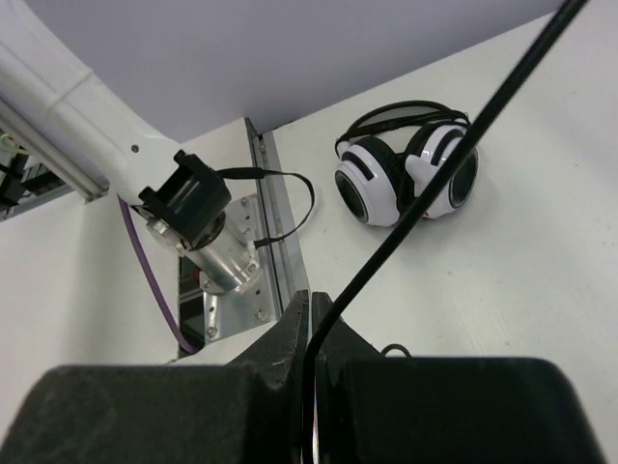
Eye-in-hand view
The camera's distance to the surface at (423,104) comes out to 50.0 centimeters.
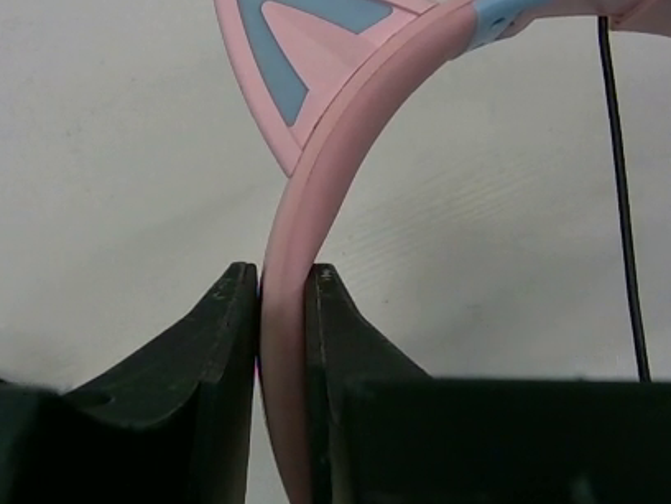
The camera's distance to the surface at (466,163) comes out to 44.0 centimeters.
